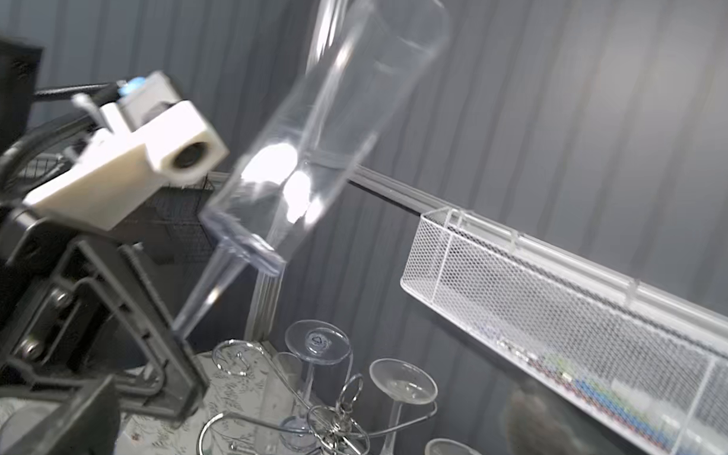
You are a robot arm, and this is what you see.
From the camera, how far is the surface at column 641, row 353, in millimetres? roughly 464 mm
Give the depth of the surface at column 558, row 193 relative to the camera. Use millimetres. roughly 602 mm
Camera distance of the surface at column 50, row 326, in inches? roughly 6.2 in
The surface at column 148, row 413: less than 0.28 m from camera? yes
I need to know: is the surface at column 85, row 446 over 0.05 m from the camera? yes
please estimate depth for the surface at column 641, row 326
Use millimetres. roughly 459 mm
